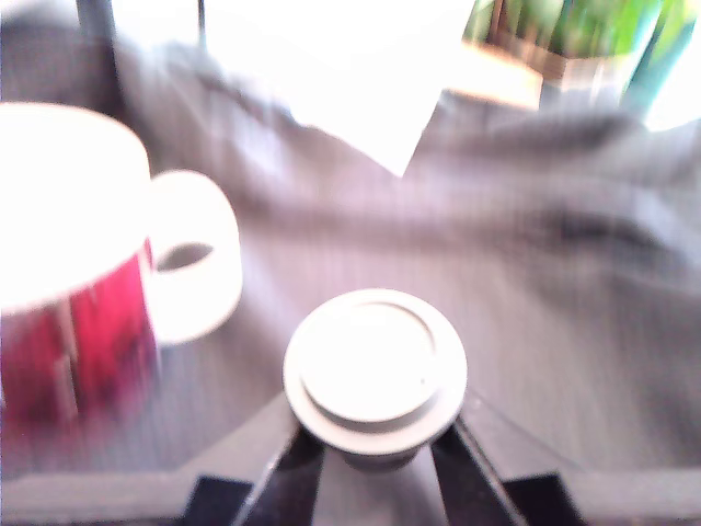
**Question:** Between the point at 245,402 and the grey coffee capsule at 375,367, how far is it (centimetres)? Answer in JSON.
**Answer:** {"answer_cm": 12.2}

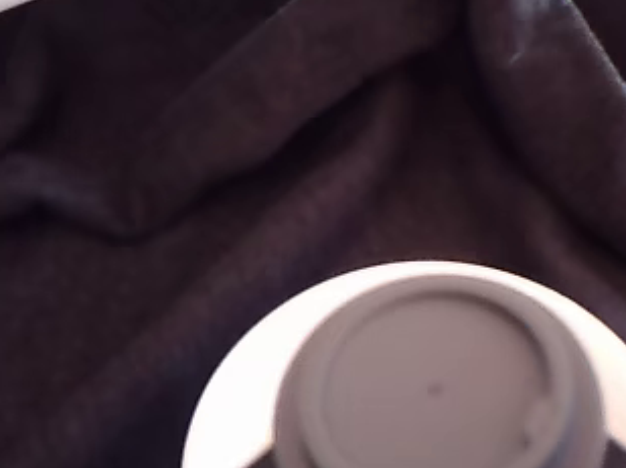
**Question:** Between the point at 57,284 and the grey coffee capsule at 442,418, how far is it (centimetres)? Answer in JSON.
**Answer:** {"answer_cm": 21.4}

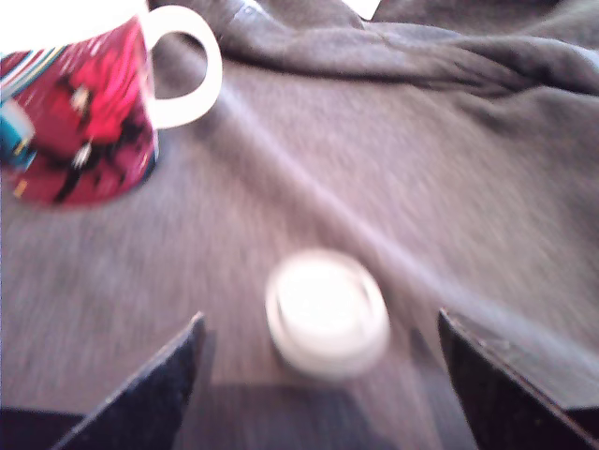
**Question:** Between the dark rumpled cloth at 448,187 and the point at 199,136, how far is it (centimetres)? Answer in JSON.
**Answer:** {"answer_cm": 13.4}

